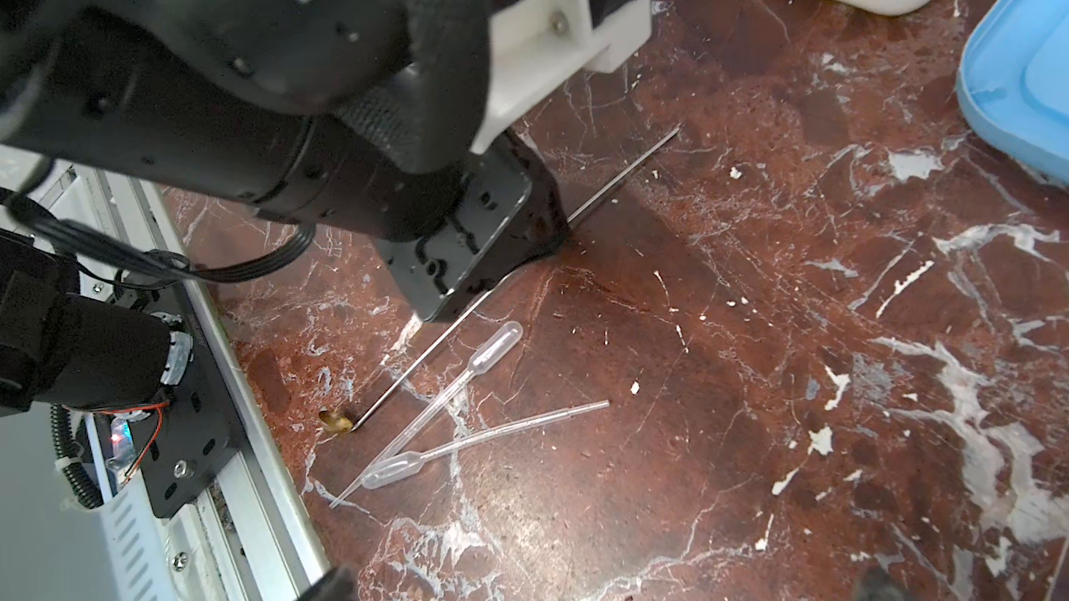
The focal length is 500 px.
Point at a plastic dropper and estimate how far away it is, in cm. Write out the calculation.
Location: (489, 353)
Endpoints: (331, 506), (520, 324)
Apparent size = √((520 − 331)² + (506 − 324)²) = 262 px
Real size ≈ 14.5 cm
Distance from the camera = focal length × real size ÷ apparent size = 500 × 14.5 ÷ 262 = 27.7 cm
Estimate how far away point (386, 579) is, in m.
0.258
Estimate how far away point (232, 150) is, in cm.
12.6
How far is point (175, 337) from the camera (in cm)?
34.4
